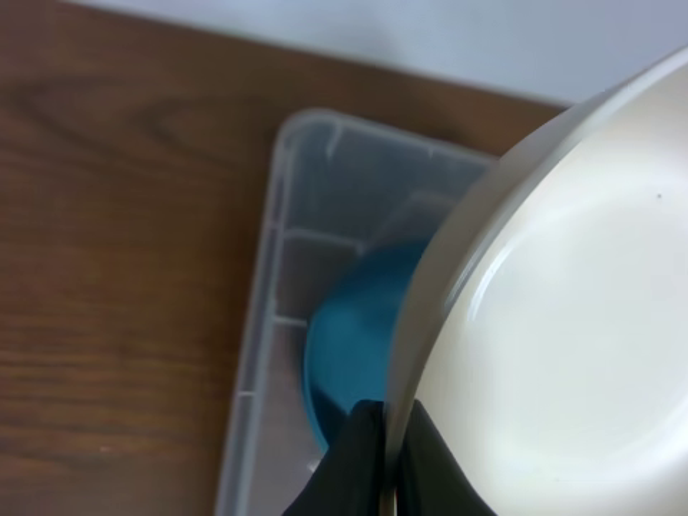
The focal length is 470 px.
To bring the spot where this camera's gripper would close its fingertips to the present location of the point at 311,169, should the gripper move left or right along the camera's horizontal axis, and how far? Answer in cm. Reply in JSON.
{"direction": "left", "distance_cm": 2.7}

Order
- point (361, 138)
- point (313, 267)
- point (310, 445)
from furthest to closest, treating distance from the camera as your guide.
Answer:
point (313, 267)
point (310, 445)
point (361, 138)

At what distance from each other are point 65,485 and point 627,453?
0.30 meters

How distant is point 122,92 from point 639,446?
1.332ft

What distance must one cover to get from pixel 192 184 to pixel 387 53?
9.21 inches

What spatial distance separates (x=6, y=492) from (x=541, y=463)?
0.970 feet

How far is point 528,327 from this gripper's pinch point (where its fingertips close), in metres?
0.06

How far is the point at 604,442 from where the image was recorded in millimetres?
141

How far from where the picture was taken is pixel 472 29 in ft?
1.42

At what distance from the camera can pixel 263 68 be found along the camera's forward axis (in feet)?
1.39

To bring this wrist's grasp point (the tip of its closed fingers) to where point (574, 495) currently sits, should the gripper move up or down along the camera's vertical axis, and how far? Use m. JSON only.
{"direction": "down", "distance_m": 0.040}

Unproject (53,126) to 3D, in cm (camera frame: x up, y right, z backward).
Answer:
(9.6, -21.1, -35.4)

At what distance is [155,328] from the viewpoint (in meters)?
0.33

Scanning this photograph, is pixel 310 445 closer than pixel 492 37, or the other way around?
pixel 310 445

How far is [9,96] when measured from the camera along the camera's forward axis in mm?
353

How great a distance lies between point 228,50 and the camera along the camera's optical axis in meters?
0.42

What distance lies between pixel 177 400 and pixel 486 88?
43.3 cm

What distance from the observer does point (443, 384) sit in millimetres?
128

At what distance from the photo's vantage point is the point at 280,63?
43.2cm

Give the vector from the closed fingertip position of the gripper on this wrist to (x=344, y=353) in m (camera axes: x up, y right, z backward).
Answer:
(-0.031, -0.005, -0.225)

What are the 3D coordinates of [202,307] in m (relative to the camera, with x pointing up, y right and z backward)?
(-0.035, -0.100, -0.341)

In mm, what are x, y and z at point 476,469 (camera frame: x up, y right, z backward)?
(-61, 38, -131)

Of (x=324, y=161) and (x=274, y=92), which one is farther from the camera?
(x=274, y=92)

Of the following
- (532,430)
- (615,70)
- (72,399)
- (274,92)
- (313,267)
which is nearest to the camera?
(532,430)

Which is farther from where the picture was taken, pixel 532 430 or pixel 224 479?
pixel 224 479

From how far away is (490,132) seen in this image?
1.587 ft

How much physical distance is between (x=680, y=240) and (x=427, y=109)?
373mm
